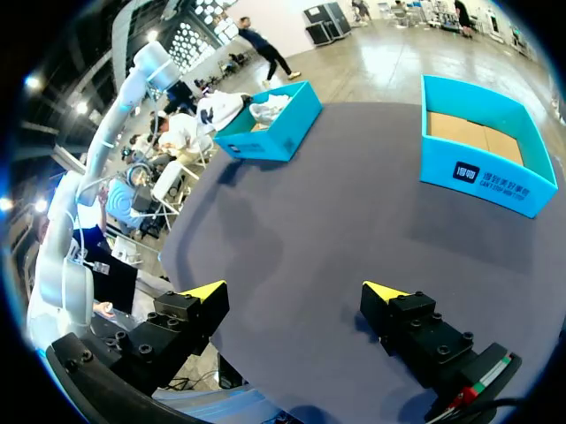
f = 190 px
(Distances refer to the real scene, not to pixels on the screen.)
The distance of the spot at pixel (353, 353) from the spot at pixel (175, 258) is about 80.0cm.
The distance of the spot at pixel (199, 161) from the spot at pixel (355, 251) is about 240.8cm.
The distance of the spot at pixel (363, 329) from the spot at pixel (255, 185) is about 54.2cm.
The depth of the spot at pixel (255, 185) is 63.2cm.
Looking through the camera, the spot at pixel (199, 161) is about 215.5cm away.
